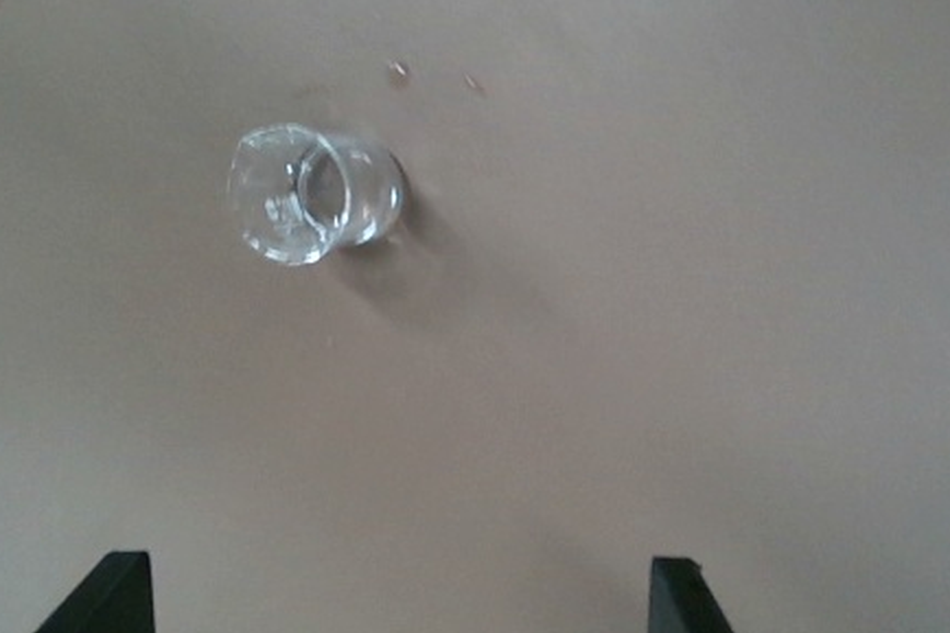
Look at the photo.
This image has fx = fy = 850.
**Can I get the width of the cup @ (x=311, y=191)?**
Approximately 0.056 metres.

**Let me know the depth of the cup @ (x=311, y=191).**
Somewhere near 0.357 metres.

